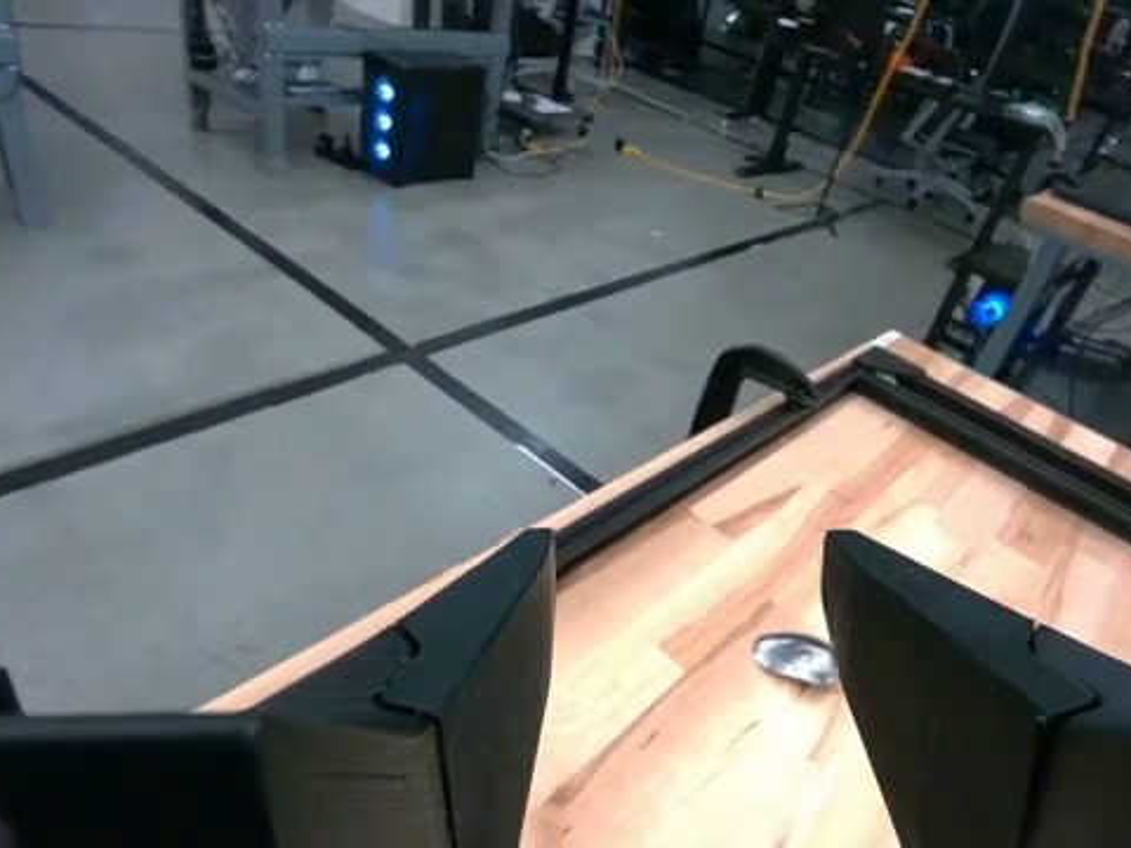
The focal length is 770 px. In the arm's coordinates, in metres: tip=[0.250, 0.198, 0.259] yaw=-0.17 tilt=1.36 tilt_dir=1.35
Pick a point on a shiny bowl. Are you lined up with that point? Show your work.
Shiny bowl: at (795, 656)
Spot straight below the gripper: below the image
Error right in the image ~ 0.152 m
Error up in the image ~ 0.231 m
Image right, in the arm's axes = (cos(yaw), sin(yaw)) = (cos(-0.17), sin(-0.17)) = (0.986, -0.169)
Image up, in the arm's axes = (-sin(yaw), cos(yaw)) = (0.169, 0.986)
Move = error right * image right + error up * image up = 0.152 * (0.986, -0.169) + 0.231 * (0.169, 0.986) = (0.189, 0.202) m
New position = tip + move = (0.250, 0.198) + (0.189, 0.202) = (0.439, 0.400) m
Length of the move = sqrt(0.189**2 + 0.202**2) = 0.277 m
Lined up (within 0.02 m)? 0.277 >= 0.02, so no
